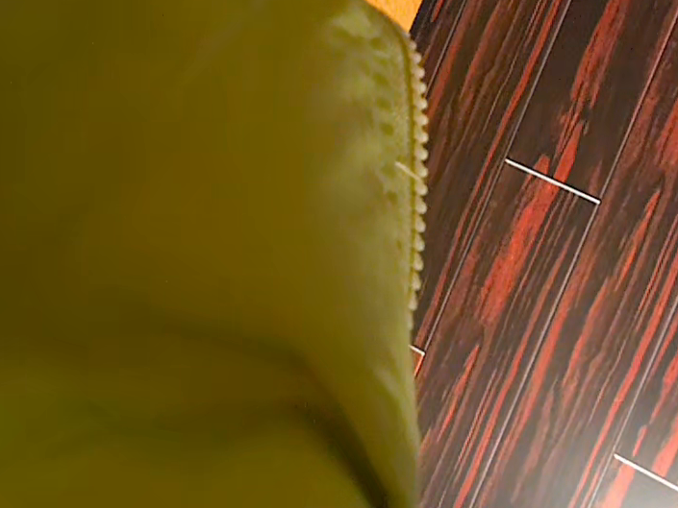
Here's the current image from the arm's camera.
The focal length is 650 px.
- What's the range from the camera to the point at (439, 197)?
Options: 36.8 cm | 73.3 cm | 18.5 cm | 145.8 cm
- 73.3 cm
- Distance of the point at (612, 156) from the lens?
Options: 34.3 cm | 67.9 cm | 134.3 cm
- 67.9 cm
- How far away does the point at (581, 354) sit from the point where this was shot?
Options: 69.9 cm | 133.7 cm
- 69.9 cm
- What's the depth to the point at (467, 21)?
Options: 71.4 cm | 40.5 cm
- 71.4 cm
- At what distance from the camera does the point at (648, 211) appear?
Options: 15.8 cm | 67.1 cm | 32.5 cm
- 67.1 cm
